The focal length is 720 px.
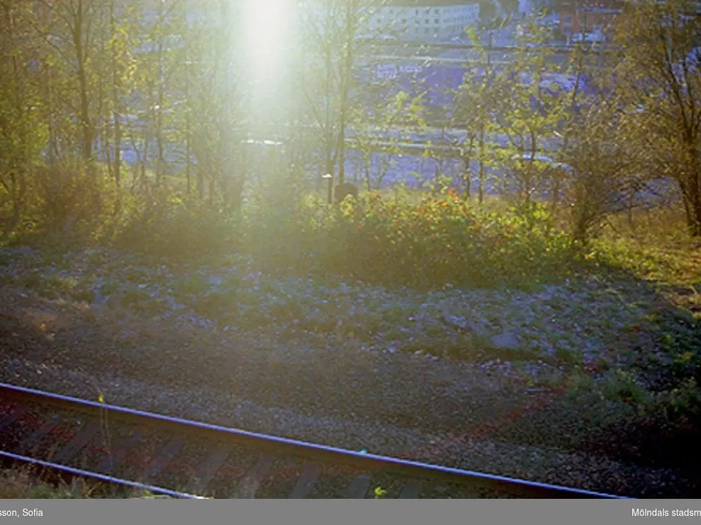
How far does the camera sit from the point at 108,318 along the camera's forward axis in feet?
29.6

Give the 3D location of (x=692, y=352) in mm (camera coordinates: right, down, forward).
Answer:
(3990, 1047, 8484)

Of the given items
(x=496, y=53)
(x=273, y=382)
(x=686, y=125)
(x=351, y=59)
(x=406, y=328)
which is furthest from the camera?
(x=496, y=53)

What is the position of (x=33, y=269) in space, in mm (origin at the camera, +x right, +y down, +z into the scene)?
(-4773, 108, 10846)

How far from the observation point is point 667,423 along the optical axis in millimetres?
6738

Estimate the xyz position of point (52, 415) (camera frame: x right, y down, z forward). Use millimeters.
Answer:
(-2803, 1442, 6791)

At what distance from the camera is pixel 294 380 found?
7.53 meters

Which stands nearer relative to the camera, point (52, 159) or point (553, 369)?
point (553, 369)

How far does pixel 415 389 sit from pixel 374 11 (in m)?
8.48

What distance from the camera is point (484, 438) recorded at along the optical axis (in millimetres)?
6564

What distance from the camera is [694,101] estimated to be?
16310 millimetres

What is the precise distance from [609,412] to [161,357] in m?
4.70

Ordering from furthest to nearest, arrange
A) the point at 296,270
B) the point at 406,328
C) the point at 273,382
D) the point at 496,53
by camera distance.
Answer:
the point at 496,53
the point at 296,270
the point at 406,328
the point at 273,382

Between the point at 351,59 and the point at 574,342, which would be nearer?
the point at 574,342

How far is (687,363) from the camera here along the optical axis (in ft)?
26.8

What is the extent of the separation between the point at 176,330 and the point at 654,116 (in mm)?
12636

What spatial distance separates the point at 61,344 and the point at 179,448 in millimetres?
2772

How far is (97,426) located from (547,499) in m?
3.98

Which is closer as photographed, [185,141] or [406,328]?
[406,328]

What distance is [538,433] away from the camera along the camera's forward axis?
666 cm

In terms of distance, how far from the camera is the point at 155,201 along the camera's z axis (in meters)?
12.4

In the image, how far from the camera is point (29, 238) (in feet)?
40.1

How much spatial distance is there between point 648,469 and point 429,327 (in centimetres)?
341
